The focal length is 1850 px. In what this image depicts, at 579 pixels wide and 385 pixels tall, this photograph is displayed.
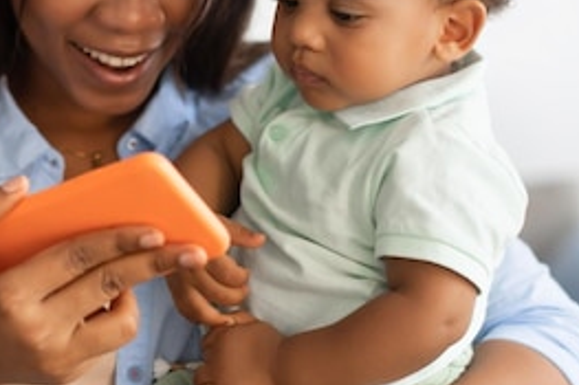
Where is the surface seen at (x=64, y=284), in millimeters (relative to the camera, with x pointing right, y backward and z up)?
(-148, -1216, -61)

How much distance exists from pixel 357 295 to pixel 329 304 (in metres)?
0.02

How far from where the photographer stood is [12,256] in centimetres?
125

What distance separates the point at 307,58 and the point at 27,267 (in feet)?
1.06

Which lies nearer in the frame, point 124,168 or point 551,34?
point 124,168

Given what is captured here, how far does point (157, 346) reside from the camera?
150 cm

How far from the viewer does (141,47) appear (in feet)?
4.84

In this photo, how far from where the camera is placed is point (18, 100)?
1635 millimetres

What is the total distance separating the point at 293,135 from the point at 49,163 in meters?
0.24

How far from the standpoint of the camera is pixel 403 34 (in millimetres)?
1425

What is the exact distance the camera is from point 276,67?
1.53 meters

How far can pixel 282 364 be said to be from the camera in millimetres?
1375

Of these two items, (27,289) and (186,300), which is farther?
(186,300)

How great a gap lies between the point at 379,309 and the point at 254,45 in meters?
0.43

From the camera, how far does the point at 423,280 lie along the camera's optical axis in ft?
4.44

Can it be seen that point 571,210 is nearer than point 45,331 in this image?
No

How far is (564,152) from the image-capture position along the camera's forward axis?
891cm

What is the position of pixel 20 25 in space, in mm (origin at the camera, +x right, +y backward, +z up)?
(-224, -1537, 140)

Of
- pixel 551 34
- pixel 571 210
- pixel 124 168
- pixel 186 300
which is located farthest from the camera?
pixel 551 34

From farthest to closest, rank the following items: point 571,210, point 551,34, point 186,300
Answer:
point 551,34
point 571,210
point 186,300

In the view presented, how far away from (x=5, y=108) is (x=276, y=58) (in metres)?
0.25

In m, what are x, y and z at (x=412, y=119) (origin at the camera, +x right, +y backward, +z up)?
(0.09, -1.41, 0.06)

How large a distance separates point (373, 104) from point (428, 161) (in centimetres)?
8
